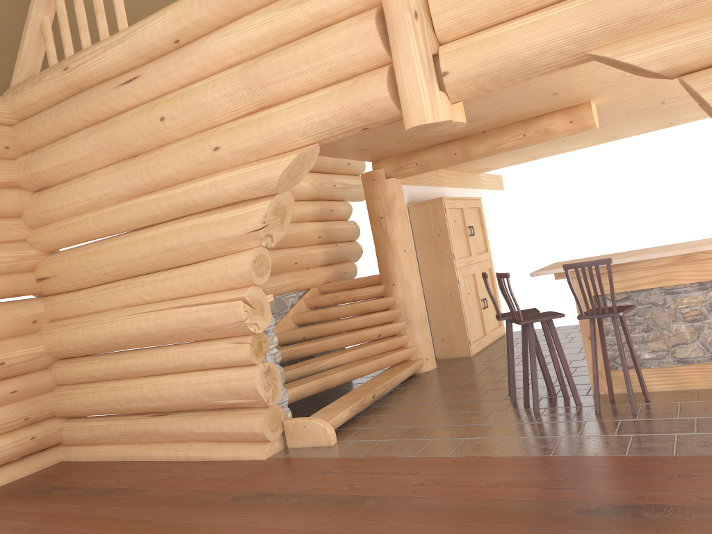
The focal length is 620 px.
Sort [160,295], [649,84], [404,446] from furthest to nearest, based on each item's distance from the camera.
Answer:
[649,84]
[160,295]
[404,446]

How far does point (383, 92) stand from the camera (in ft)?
16.0

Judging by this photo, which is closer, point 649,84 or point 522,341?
point 522,341

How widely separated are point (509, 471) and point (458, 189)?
25.5 feet

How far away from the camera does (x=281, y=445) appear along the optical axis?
19.8 ft

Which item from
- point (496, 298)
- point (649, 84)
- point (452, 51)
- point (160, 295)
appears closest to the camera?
point (452, 51)

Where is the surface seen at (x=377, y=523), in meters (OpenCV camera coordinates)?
(0.13, 1.63, 3.92)

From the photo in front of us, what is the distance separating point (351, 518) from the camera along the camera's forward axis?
408 cm

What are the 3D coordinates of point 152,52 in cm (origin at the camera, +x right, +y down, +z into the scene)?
(-205, -217, 622)

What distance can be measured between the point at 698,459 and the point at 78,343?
607 cm

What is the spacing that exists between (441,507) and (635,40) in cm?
330

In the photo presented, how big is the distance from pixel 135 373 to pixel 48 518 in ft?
5.66

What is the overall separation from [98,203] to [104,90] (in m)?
1.19

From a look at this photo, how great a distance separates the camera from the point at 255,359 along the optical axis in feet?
19.2

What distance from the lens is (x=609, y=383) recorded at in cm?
557

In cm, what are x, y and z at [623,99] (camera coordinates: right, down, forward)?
(328, -205, 756)

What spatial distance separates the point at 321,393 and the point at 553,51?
5.57m

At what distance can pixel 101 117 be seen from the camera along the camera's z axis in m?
6.70

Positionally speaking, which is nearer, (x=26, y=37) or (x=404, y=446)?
(x=404, y=446)

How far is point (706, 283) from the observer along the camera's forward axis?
5.41m

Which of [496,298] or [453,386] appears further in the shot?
[496,298]

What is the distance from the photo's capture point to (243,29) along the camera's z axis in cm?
557

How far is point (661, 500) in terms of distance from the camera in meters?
3.52
